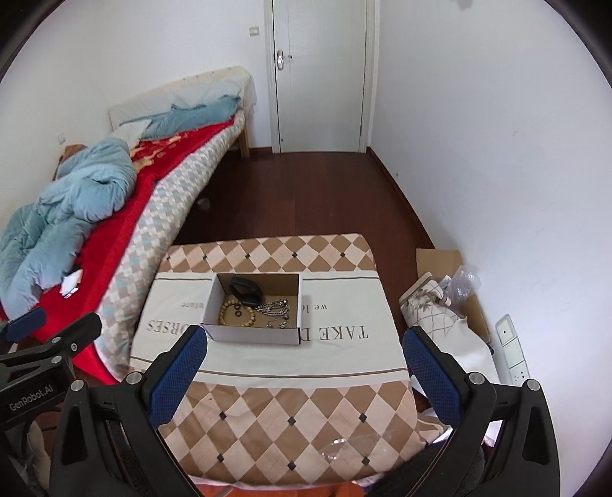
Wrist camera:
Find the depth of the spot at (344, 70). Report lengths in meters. 1.572 m
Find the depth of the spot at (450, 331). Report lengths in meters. 0.686 m
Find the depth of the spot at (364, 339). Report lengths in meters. 0.440 m
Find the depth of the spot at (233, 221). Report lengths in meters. 1.440 m
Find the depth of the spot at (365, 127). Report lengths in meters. 1.993 m
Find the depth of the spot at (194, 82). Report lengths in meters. 1.494 m
